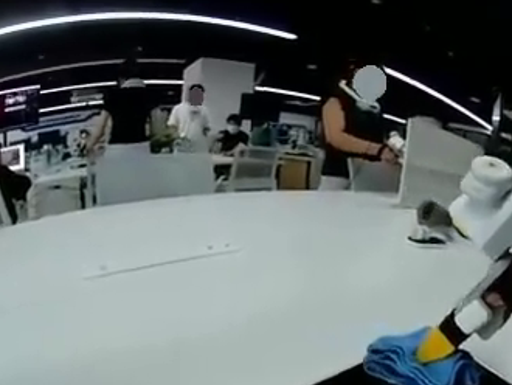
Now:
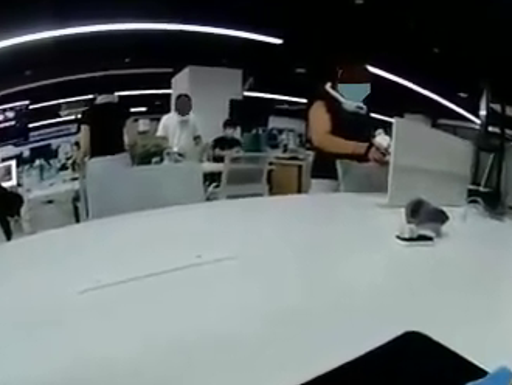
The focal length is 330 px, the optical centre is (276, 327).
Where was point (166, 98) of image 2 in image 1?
[178, 89]
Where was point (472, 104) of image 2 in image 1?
[484, 110]
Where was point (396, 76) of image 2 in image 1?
[410, 78]
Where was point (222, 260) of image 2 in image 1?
[233, 252]
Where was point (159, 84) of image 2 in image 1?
[171, 74]
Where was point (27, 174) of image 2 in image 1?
[34, 159]
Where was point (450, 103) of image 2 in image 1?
[463, 107]
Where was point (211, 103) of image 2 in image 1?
[223, 95]
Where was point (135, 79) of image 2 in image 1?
[147, 69]
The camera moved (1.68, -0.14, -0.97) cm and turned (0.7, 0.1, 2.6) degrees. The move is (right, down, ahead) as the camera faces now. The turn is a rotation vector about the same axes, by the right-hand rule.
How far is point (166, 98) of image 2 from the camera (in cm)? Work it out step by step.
In image 1: (178, 89)
Lens distortion: too large to triangulate
Depth ≈ 465.5 cm
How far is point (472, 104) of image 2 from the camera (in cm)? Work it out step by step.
In image 1: (484, 110)
Lens distortion: too large to triangulate
Depth ≈ 414.8 cm
